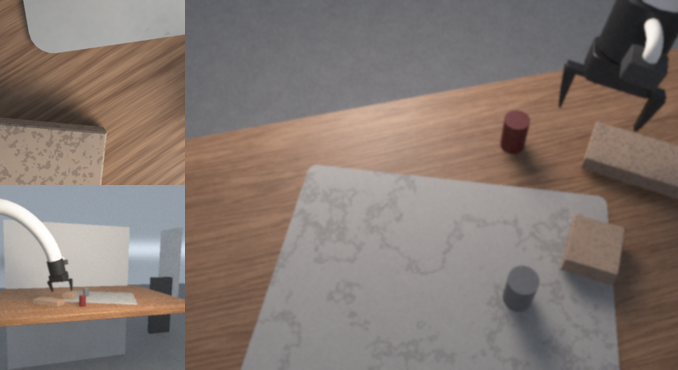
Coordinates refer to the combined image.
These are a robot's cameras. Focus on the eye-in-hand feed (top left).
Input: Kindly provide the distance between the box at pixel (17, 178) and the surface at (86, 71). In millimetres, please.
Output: around 61 mm
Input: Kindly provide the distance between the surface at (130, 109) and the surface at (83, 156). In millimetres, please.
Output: around 39 mm
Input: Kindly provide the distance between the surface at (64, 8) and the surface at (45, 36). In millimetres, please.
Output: around 17 mm
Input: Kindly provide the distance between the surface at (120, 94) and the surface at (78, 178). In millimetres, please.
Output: around 49 mm
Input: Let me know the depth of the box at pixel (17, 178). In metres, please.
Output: around 0.155 m
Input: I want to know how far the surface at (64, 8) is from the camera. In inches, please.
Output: around 6.8 in
